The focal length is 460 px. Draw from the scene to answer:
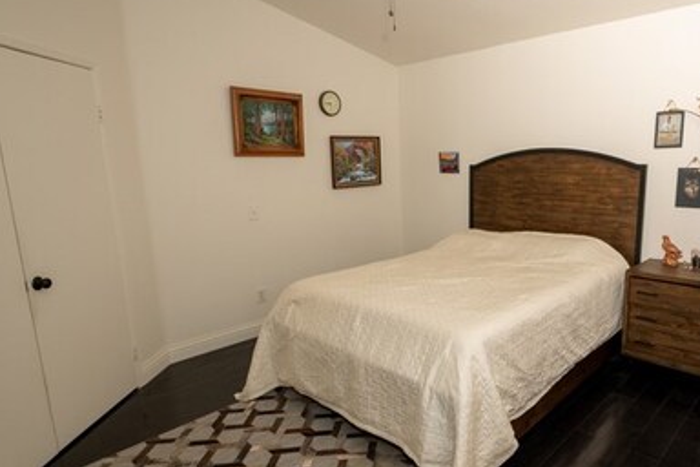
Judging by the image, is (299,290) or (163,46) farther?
(163,46)

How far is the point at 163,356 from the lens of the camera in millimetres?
3656

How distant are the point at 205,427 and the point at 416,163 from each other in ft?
10.3

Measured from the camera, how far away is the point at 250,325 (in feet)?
13.6

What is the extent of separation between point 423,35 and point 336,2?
790 millimetres

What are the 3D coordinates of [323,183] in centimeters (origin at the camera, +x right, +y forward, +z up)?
(-19, 442, 46)

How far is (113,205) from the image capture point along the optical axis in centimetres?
324

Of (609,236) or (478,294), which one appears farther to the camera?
(609,236)

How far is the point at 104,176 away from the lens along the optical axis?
3174 mm

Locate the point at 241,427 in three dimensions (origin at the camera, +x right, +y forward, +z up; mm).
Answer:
(-575, 2718, -1105)

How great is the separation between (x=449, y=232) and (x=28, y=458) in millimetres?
3440

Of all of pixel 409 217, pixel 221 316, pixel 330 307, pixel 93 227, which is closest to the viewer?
pixel 330 307

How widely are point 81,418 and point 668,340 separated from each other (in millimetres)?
3475

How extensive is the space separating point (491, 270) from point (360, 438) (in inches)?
51.1

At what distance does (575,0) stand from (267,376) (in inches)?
127

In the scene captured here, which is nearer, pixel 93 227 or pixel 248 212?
pixel 93 227

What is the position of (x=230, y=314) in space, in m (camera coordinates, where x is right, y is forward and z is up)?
(-0.93, 4.03, -0.68)

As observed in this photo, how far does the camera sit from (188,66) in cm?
365

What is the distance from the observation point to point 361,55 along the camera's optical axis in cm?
454

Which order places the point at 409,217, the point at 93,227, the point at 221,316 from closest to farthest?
1. the point at 93,227
2. the point at 221,316
3. the point at 409,217

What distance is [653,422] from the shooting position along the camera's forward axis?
225 centimetres

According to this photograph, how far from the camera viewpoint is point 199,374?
3490 millimetres

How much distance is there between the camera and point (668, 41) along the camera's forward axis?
2.79 m
